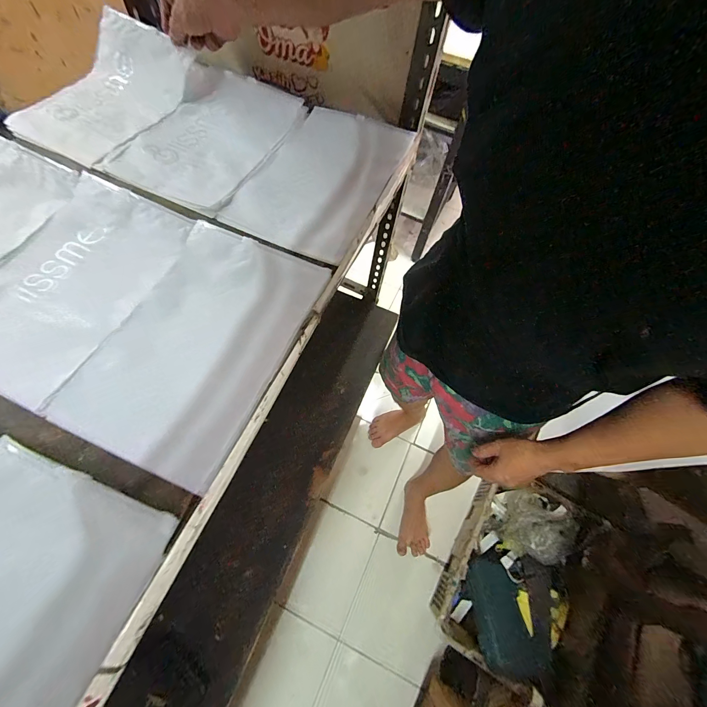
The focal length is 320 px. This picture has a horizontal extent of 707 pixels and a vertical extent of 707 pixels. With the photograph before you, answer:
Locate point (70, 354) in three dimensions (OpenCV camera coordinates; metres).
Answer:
(-0.286, 0.001, 0.321)

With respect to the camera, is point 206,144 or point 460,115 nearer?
point 206,144

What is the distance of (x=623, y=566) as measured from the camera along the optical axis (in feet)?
3.071

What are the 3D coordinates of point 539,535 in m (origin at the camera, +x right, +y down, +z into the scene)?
(0.533, 0.522, 0.915)

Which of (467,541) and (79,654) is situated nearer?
(79,654)

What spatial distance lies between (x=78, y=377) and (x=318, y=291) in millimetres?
250

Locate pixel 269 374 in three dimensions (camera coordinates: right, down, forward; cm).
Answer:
(-8.2, 2.1, 31.3)

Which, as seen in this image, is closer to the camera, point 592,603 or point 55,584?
point 55,584

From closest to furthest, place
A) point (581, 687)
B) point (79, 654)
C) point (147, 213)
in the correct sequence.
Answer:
point (79, 654) → point (147, 213) → point (581, 687)

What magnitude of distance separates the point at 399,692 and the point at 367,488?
20.74 inches

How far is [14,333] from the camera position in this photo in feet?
1.084

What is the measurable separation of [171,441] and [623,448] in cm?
51.2

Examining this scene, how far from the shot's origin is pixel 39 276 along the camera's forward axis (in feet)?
1.175

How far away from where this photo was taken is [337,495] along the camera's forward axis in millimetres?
1098

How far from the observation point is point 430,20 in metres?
0.396

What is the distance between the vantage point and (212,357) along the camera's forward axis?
0.325 metres

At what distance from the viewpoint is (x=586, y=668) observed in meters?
0.810

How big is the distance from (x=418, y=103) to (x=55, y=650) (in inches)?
26.98

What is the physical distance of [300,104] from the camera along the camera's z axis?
19.37 inches

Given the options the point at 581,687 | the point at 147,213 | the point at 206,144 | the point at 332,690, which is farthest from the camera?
the point at 332,690

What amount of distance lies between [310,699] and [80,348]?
117.6cm

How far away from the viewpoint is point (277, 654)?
1.039m

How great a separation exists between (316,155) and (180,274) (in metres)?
0.266
